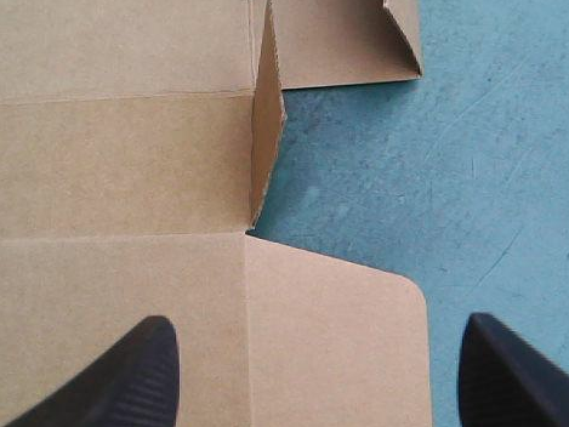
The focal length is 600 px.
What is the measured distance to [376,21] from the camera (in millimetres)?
374

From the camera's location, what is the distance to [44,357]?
1.146 feet

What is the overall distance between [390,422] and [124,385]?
27.6 centimetres

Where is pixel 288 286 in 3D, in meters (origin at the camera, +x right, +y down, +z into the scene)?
(0.002, 0.043, 0.353)

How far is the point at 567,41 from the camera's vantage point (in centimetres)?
36.7

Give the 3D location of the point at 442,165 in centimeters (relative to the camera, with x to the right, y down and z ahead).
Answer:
(9.6, -2.9, 36.0)

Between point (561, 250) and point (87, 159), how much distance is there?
287 mm

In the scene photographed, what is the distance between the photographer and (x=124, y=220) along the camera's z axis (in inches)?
14.16

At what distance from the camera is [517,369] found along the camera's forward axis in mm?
94

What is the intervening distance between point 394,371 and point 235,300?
100mm

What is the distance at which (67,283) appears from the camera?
355 millimetres

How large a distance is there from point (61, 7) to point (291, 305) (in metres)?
0.23

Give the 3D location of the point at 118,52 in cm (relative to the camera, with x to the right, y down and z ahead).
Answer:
(-10.3, -10.0, 37.7)

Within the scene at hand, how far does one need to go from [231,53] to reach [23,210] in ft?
0.51

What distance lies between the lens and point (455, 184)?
14.11 inches

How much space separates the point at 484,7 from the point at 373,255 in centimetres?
17.2

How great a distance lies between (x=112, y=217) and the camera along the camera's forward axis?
0.36 meters

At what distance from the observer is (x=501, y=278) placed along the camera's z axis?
35.0 cm
